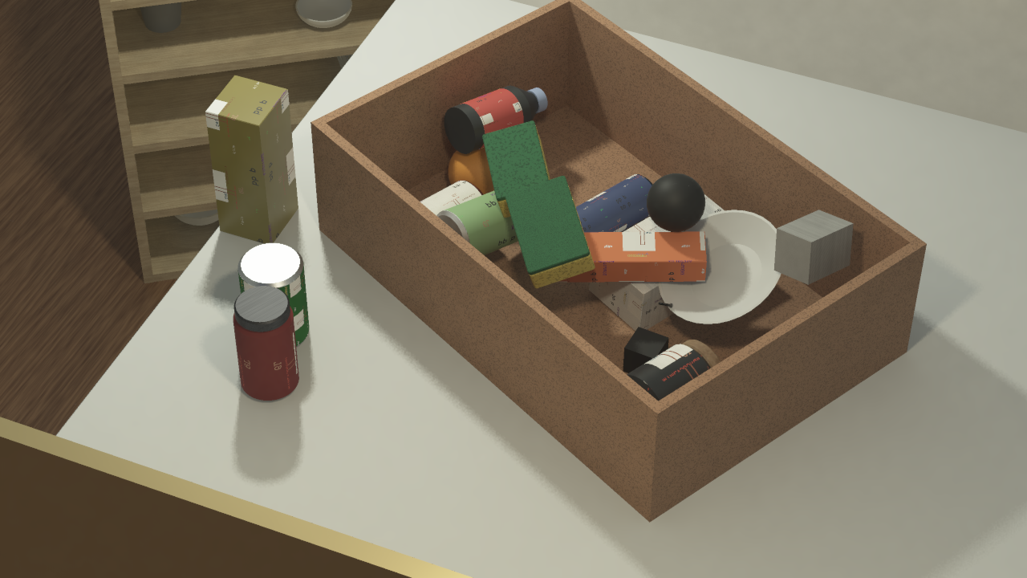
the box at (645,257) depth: 8.0 feet
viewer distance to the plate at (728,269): 8.1 feet
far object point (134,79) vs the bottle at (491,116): Point (134,79)
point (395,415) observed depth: 7.9 feet
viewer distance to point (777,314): 8.3 feet
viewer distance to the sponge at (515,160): 8.2 feet
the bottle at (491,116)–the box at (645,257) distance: 0.9 feet
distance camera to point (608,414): 7.4 feet
